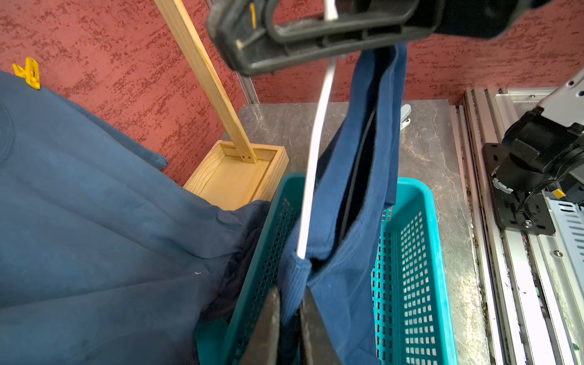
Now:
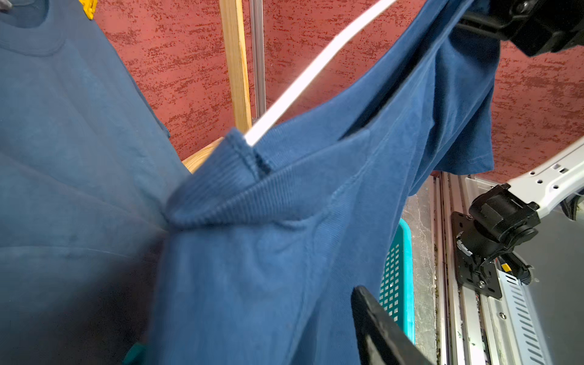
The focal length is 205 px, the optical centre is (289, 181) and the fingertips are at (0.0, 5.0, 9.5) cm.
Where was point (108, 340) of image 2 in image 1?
out of view
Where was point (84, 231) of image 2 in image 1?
[91, 331]
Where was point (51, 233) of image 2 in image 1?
[60, 350]
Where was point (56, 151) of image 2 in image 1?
[41, 262]
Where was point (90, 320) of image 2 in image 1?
out of view
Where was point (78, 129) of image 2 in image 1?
[59, 224]
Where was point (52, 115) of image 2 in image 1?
[25, 228]
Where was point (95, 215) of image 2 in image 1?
[97, 312]
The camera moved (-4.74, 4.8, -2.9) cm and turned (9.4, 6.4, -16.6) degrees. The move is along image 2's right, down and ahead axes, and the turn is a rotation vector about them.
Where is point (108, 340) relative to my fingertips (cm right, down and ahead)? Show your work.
In image 1: out of view, so can't triangulate
Depth by eye ≈ 18.8 cm
Right of the camera ≈ -16.6 cm
Down from the camera ≈ 13.7 cm
Offset = (right, down, depth) − fingertips = (-16.6, 13.7, 18.8) − (0.0, 5.0, 9.5) = (-16.6, 8.7, 9.3) cm
If I closed now, would that point be between the fingertips? no
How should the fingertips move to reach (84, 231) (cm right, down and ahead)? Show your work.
In image 1: (91, 331)
Lens distortion: small
With the camera's turn undone = (91, 331) rotated by (-9.4, -6.4, 16.6) degrees = (-46, 329)
Disparity in x = -46 − 84 = -130 px
Pixels from centre = -46 − 289 = -335 px
Depth = (focal length × move right − pixels from centre × move ahead) ÷ disparity = (205 × (-4.74) − (-335) × (-2.9)) ÷ (-130) = (-971.7 − 971.5) ÷ (-130) = -1943.2 ÷ (-130) = 14.9 cm
Right of the camera ≈ -15.0 cm
Down from the camera ≈ 3.4 cm
Offset = (right, down, depth) − fingertips = (-15.0, 3.4, 14.9) − (0.0, 5.0, 9.5) = (-15.0, -1.6, 5.4) cm
If I closed now, would that point be between the fingertips? no
